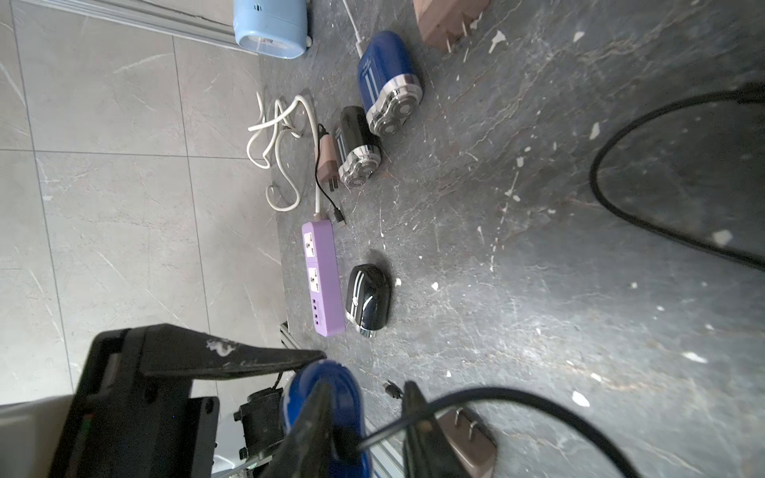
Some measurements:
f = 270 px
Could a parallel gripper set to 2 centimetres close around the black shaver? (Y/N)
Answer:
N
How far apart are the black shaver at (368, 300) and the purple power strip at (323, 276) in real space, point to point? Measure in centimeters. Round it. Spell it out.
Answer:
thirteen centimetres
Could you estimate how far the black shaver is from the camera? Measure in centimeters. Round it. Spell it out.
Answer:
twenty-eight centimetres
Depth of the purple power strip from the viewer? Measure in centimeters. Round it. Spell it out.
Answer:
thirty-nine centimetres
